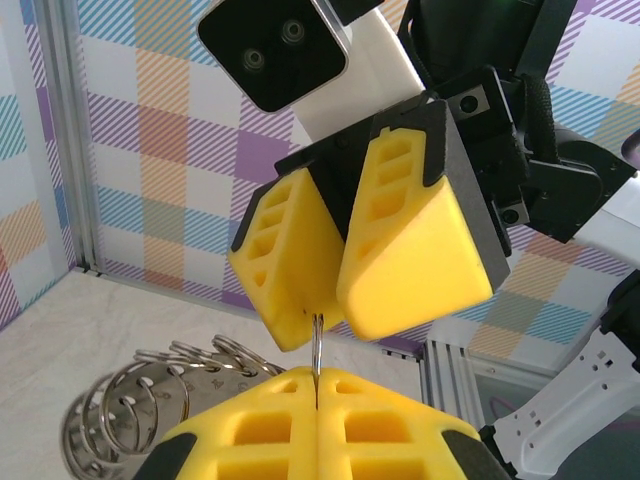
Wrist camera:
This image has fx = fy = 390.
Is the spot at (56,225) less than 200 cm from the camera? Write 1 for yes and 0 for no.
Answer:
1
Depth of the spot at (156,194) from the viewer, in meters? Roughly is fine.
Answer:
0.74 m
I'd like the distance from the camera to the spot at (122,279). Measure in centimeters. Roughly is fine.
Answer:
83 cm
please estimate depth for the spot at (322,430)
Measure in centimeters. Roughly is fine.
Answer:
6 cm
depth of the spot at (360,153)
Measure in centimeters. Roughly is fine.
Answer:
15 cm
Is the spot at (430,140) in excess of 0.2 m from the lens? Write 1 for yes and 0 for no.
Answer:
0
